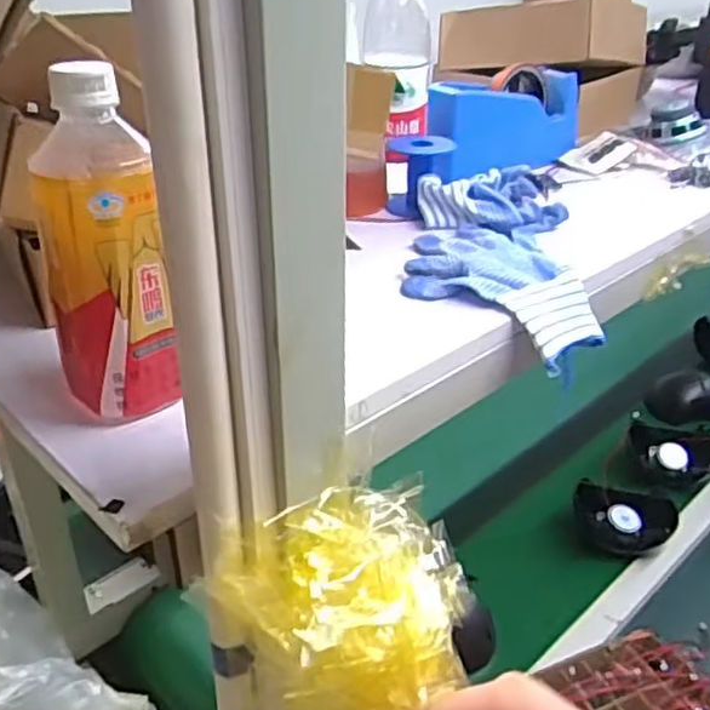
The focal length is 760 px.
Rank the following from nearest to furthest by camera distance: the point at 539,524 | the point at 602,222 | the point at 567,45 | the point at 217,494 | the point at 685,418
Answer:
the point at 217,494 → the point at 602,222 → the point at 567,45 → the point at 539,524 → the point at 685,418

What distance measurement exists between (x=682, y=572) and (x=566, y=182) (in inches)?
21.23

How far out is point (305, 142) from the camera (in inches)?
11.19

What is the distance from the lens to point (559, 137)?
0.848m

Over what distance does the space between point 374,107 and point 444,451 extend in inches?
26.36

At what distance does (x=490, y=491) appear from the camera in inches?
41.23

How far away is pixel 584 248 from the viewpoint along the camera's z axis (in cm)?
62.9

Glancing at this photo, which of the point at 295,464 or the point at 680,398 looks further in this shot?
the point at 680,398

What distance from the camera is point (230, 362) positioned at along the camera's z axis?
31.9 cm

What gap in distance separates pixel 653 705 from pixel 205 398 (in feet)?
2.203

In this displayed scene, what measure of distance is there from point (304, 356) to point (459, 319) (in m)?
0.225

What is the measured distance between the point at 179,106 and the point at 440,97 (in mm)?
528

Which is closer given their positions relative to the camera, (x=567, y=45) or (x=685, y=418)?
(x=567, y=45)

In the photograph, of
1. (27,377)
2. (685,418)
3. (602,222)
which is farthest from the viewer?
(685,418)

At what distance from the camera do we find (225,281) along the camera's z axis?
29.9 centimetres

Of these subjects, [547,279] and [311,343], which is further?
[547,279]

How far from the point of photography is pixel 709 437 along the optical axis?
1.110 meters

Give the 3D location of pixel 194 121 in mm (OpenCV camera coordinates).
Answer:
(-56, -81, 262)

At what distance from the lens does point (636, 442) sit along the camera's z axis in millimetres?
1167

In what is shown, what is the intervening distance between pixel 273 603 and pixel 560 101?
0.679 metres

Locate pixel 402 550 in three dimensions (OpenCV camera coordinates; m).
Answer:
(0.022, 0.089, 0.350)

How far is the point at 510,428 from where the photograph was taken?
1201 mm

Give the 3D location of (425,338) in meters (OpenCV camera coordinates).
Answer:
(0.049, -0.012, 0.525)
